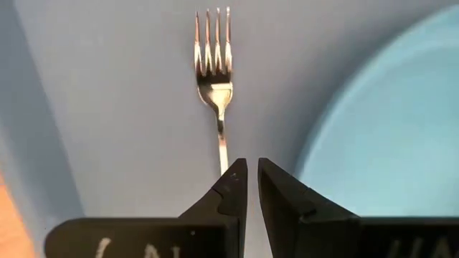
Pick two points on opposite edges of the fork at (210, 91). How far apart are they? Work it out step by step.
Real size ~ 2.1 cm
Endpoints: (198, 92), (232, 90)
Size in pixels = sqrt((232 - 198)**2 + (92 - 90)**2) = 34 px
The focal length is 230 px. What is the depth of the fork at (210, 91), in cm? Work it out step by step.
Depth = focal length * real size / size in pixels = 230 * 2.1 / 34 = 14.2 cm
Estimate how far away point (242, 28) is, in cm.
13.9
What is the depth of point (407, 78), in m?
0.161
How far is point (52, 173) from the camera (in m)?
0.138
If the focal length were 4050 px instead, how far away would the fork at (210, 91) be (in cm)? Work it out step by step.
Depth = focal length * real size / size in pixels = 4050 * 2.1 / 34 = 250.1 cm
